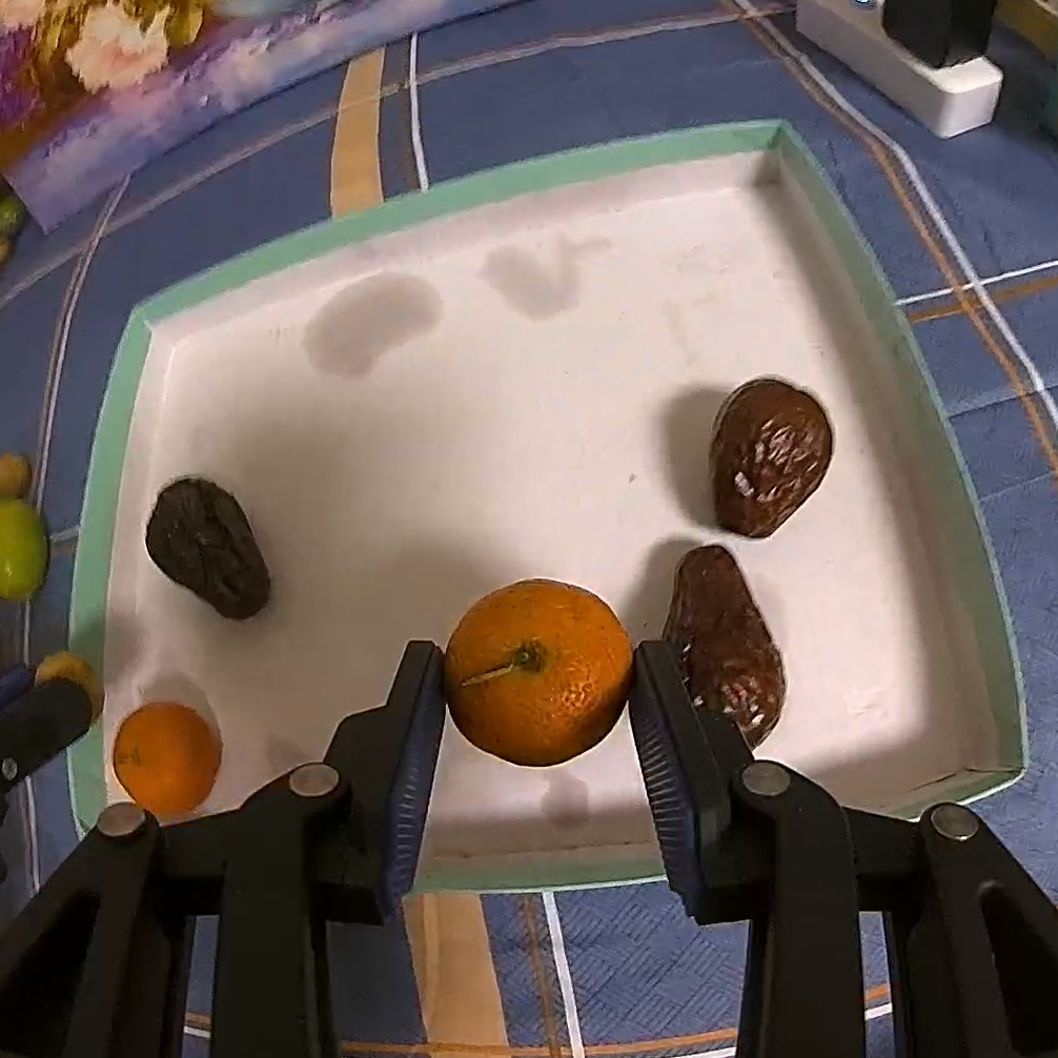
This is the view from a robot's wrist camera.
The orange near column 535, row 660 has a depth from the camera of 10.5 centimetres.
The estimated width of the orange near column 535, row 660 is 3.3 centimetres.
